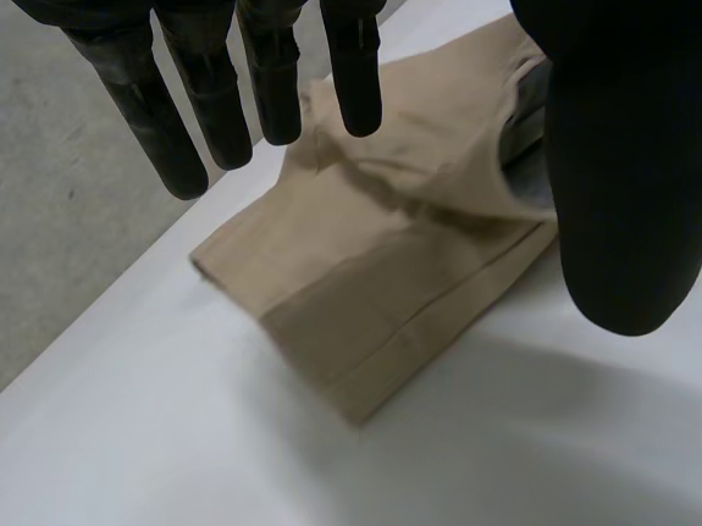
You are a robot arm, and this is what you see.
Point (x=491, y=20) is farther from the camera than point (x=204, y=370) by 14 cm.
Looking through the camera, point (x=286, y=425) is about 19 cm away.
The camera depth at point (x=405, y=37) is 55 cm.
Comparing point (x=445, y=36) and point (x=62, y=153), the more distant object is point (x=62, y=153).
The actual distance between point (x=62, y=153) and point (x=445, y=36) is close to 42 cm.
Point (x=81, y=298) sits 55 cm from the camera.
In the real scene, point (x=405, y=37) and point (x=81, y=298) are separated by 48 cm, point to point.
